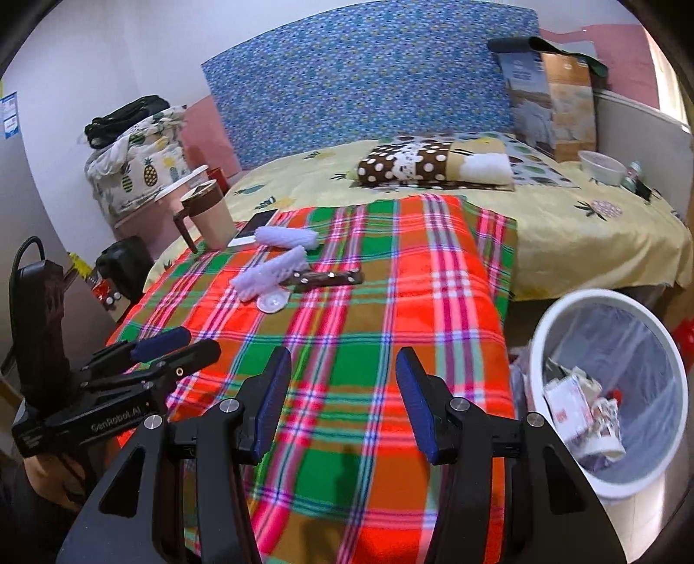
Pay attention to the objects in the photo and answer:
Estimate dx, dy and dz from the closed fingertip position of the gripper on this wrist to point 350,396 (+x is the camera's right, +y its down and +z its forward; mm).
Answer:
(8, 55, 86)

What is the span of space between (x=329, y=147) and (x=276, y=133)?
12.74 inches

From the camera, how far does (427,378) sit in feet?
0.298

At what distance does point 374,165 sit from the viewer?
74.7cm

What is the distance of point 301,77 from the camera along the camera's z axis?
107.3cm

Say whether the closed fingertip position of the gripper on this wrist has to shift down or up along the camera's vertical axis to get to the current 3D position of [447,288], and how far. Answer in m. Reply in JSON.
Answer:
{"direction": "up", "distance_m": 0.037}

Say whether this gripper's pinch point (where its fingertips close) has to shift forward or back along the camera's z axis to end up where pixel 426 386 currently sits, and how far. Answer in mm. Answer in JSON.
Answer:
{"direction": "back", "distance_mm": 44}

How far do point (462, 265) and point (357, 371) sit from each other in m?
0.175

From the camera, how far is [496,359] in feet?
0.663

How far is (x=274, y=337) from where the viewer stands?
11.44 inches

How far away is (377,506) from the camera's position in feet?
0.449

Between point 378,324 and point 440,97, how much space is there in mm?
1355

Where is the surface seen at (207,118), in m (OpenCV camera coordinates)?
(-0.812, -1.052, 1.251)

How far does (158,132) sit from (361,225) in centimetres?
113.2

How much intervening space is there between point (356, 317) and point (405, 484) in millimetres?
174

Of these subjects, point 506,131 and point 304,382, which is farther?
point 506,131

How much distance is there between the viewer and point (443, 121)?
1.118 metres

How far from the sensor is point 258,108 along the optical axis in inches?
47.87

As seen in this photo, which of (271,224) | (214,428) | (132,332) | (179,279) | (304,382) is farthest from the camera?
(271,224)

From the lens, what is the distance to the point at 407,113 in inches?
44.61

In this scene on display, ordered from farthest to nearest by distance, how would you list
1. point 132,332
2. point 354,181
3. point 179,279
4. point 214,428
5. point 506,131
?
point 506,131, point 354,181, point 179,279, point 132,332, point 214,428

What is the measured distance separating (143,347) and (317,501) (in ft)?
0.593

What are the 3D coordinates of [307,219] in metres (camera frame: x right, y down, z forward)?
(-0.059, -0.127, 0.478)

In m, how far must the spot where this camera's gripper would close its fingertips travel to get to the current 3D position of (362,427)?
0.094

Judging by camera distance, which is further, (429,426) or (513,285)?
(513,285)

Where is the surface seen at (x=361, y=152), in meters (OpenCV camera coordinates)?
(0.101, -0.631, 1.125)

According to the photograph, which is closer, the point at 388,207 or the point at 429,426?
the point at 429,426
